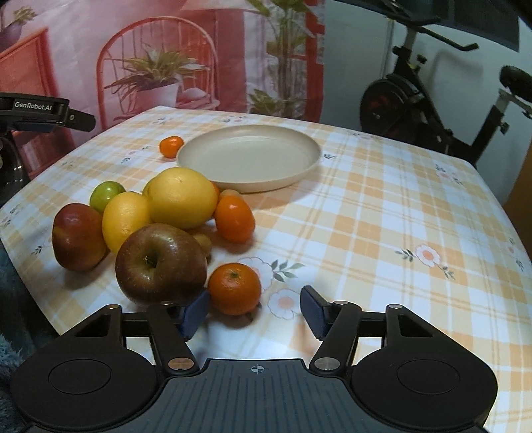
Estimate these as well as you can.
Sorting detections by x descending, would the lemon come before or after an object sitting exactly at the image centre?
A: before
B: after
B

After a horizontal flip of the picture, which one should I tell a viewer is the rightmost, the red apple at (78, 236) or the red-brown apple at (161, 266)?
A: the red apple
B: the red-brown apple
A

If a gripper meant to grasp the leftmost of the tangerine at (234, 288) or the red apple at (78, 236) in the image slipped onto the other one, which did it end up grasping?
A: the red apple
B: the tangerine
B

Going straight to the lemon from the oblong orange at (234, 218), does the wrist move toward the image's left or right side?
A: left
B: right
A

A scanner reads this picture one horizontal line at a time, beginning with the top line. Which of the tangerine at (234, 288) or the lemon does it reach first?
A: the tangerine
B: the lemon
B

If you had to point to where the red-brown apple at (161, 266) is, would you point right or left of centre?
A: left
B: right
A

